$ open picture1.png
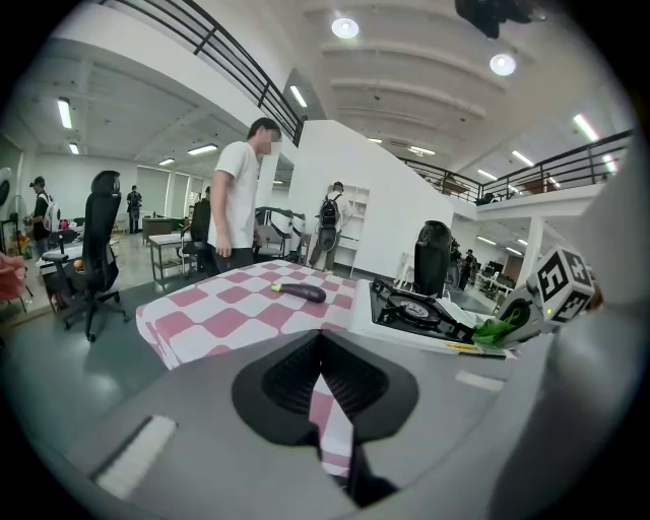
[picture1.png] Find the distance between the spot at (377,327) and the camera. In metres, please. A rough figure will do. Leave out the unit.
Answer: 0.2
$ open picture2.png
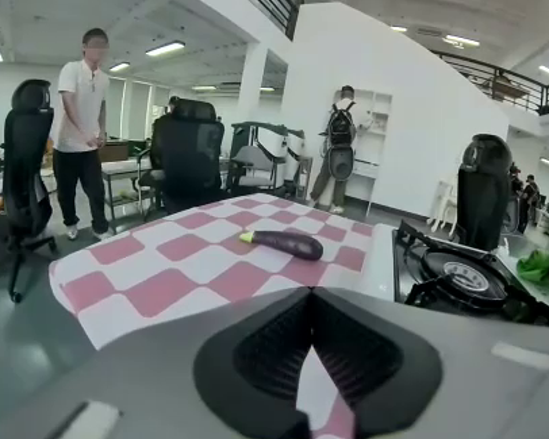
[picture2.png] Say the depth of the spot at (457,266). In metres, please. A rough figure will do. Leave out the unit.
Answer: 0.2
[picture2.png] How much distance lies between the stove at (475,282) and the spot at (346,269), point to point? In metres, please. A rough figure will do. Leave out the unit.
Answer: 0.2
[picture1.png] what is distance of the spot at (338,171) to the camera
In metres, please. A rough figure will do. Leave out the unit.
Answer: 3.2
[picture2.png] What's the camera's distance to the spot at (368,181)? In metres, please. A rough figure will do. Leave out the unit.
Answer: 3.0
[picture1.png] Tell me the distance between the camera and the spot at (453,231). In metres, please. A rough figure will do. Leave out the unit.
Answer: 4.1
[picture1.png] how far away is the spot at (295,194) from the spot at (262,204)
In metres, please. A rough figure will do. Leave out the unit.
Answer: 0.9
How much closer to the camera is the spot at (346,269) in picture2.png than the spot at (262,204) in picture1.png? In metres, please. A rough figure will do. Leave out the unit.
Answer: 2.6
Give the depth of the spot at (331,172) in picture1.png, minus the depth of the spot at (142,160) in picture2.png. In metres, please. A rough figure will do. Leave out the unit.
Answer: 1.3
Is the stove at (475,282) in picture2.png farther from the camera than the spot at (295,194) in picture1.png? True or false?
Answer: false
